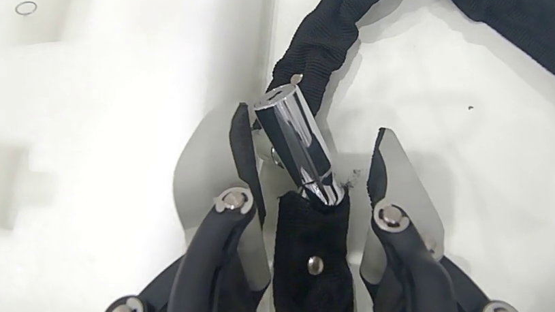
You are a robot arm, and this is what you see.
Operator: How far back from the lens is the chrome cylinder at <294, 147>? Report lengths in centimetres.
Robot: 11.7 cm.
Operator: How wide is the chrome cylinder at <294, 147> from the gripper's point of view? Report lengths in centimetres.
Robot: 1.8 cm.
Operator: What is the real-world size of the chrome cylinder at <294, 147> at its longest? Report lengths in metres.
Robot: 0.045 m.
